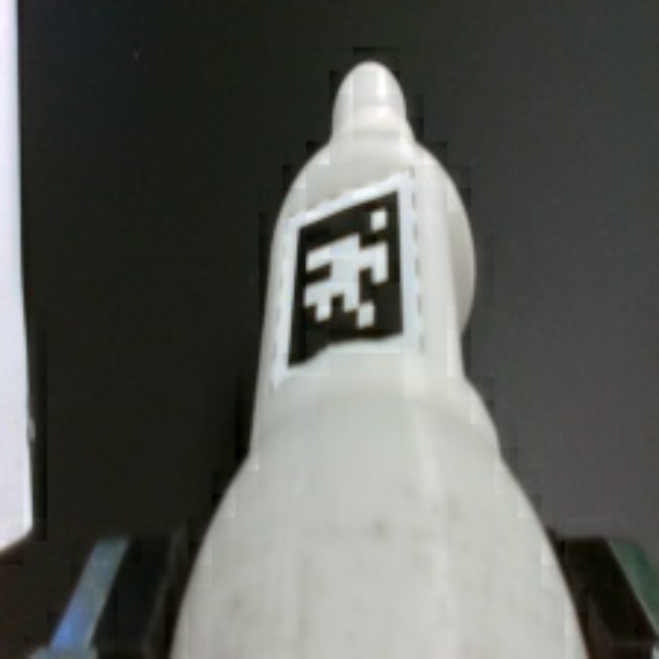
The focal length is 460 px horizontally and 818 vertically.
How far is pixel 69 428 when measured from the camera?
0.12 meters

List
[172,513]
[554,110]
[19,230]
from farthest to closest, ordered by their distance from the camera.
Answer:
1. [554,110]
2. [19,230]
3. [172,513]

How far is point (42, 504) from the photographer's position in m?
0.11

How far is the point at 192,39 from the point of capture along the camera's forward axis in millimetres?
162

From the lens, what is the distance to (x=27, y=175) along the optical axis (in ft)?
0.46

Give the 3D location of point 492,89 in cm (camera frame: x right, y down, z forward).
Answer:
(5.4, -4.5, 16.0)

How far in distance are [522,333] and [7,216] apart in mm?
150

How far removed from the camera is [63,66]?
156 mm

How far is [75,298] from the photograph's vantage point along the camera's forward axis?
0.13 meters

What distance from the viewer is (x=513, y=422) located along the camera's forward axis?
12.3 centimetres

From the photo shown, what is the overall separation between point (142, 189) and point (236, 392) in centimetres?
5.0

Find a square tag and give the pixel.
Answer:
[354, 280]

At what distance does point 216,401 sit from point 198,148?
0.05 metres

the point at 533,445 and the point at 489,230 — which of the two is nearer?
the point at 533,445

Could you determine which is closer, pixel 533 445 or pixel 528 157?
pixel 533 445

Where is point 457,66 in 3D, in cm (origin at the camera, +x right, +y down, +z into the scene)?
(4.3, -5.1, 16.3)

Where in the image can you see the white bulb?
[360, 383]

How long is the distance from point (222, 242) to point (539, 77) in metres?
0.11

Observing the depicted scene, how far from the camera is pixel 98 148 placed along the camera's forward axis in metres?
0.14
